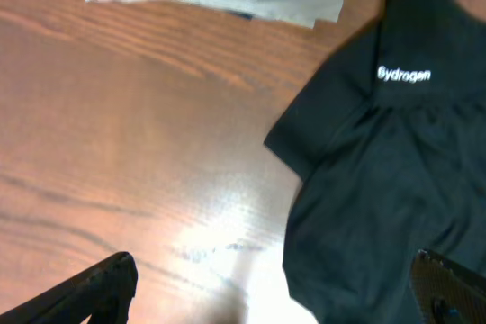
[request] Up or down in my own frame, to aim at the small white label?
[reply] In the wrist camera image, pointing straight at the small white label requires the gripper to move up.
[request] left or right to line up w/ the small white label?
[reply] Aligning the TCP with the small white label requires a shift to the right.
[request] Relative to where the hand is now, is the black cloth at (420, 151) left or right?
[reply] In this image, the black cloth sits on the gripper's right.
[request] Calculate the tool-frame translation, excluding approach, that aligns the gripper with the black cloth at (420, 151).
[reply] The sideways and vertical offset from the gripper's axis to the black cloth at (420, 151) is 6.5 inches right and 2.4 inches down.
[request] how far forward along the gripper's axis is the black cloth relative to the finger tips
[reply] Projected onto the approach axis, the distance from the fingertips to the black cloth comes to 9.0 inches.
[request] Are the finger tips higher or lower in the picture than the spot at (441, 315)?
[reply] The finger tips are higher in the picture.
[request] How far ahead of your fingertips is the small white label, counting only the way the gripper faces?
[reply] To be level with the small white label, the gripper must still advance 8.8 inches.
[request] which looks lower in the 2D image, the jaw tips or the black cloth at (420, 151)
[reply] The jaw tips are lower in the 2D image.
